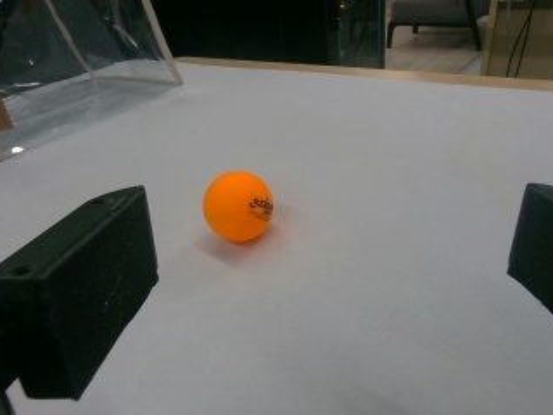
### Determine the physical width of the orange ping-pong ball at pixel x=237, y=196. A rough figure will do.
I'd estimate 4 cm.

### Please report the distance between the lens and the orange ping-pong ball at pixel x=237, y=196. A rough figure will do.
Around 20 cm.

